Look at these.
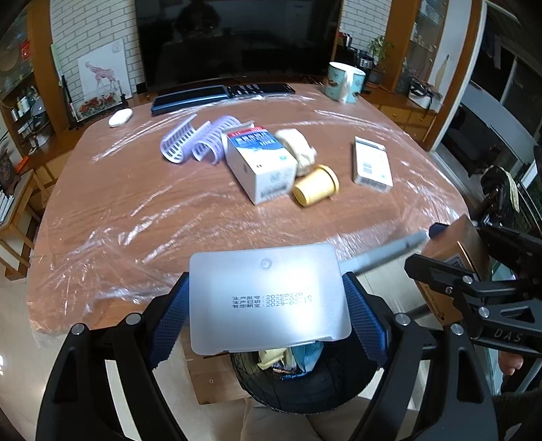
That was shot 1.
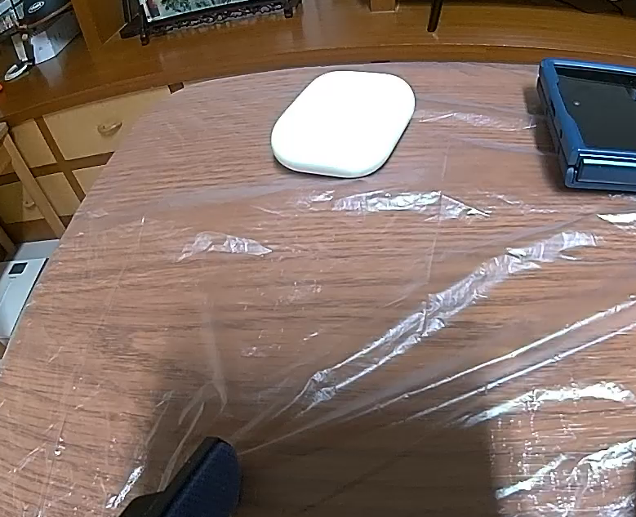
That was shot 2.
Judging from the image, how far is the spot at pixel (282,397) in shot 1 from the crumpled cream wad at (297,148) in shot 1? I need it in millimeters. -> 350 mm
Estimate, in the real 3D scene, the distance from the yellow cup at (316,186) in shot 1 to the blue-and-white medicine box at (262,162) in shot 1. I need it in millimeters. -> 60 mm
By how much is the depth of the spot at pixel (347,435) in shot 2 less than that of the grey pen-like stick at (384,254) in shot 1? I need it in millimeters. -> 63 mm
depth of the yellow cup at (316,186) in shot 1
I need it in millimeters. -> 212 mm
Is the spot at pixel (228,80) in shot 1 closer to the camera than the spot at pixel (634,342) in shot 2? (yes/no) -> no
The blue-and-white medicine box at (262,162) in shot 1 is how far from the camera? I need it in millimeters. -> 196 mm
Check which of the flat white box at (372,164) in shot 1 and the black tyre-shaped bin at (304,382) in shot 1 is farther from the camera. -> the black tyre-shaped bin
